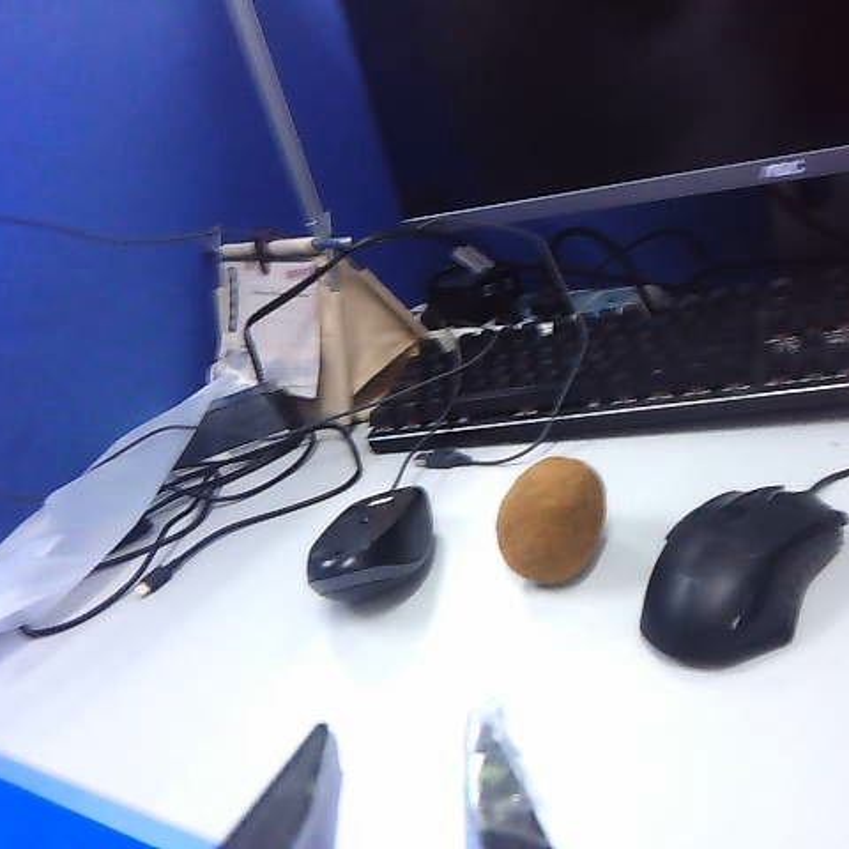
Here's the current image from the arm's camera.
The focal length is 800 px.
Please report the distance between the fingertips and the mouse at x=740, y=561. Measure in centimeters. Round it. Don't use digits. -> Twenty-eight centimetres
